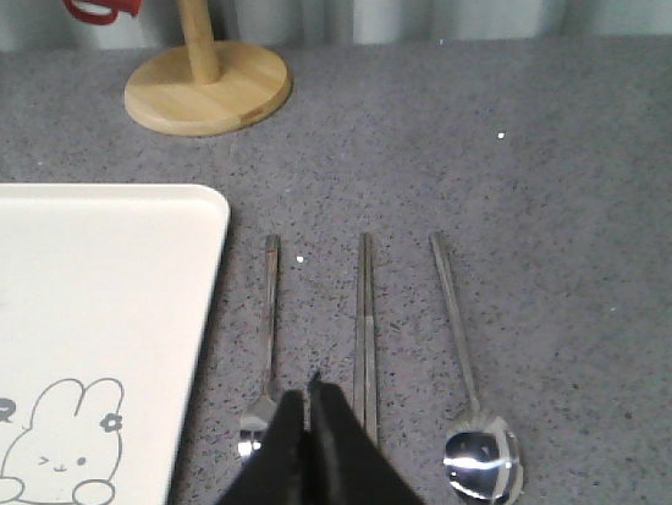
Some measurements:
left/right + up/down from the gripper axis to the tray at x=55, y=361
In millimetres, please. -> left: 146 millimetres and down: 102 millimetres
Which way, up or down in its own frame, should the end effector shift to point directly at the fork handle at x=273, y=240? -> down
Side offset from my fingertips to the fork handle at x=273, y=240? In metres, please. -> left: 0.024 metres
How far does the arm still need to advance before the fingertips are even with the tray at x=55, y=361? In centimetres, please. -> 21.0 centimetres
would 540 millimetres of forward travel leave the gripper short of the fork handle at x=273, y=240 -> nope
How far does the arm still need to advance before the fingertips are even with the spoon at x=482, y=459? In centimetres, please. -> 14.5 centimetres
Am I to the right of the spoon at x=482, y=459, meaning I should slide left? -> nope
